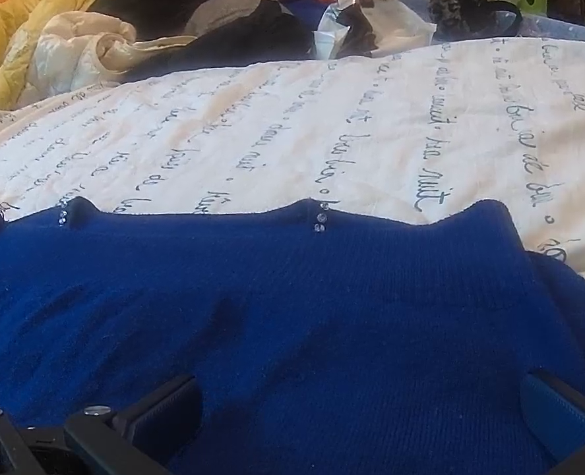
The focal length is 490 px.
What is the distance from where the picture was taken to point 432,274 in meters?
0.177

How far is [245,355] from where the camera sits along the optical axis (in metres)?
0.153

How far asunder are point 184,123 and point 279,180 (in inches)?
7.02

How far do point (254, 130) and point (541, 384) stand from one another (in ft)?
1.107

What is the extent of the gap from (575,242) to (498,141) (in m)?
0.130

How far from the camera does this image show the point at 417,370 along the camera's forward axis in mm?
136

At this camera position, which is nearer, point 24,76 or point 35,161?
point 35,161

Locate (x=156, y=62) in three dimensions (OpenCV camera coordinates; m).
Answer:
(-0.222, -0.276, 0.733)

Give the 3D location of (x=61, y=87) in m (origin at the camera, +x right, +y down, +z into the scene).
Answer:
(-0.396, -0.252, 0.744)

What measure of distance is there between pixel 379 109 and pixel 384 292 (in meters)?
0.281

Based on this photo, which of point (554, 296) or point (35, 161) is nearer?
point (554, 296)

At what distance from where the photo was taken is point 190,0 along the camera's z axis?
3.035 feet

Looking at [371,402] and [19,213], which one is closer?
[371,402]

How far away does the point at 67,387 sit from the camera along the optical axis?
150 mm

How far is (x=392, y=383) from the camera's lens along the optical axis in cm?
13.4

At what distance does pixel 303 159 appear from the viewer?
1.110 ft

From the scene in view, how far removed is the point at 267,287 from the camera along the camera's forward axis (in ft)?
0.583

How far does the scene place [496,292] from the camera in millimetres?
163

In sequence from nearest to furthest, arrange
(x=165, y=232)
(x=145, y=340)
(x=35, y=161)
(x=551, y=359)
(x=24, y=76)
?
(x=551, y=359) < (x=145, y=340) < (x=165, y=232) < (x=35, y=161) < (x=24, y=76)

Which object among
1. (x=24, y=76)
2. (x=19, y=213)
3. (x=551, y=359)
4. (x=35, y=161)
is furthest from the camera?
(x=24, y=76)

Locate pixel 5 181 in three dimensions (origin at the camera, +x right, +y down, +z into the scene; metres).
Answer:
(-0.281, -0.057, 0.421)

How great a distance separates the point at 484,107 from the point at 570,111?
0.075 m

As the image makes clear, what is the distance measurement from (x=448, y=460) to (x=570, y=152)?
26.0cm
